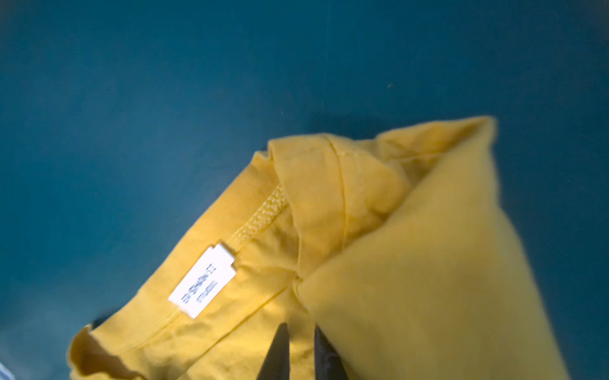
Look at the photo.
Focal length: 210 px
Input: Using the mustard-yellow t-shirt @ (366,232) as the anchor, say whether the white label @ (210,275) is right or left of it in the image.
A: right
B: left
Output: B: left
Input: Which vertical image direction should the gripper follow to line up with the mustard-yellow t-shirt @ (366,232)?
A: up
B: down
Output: A: up
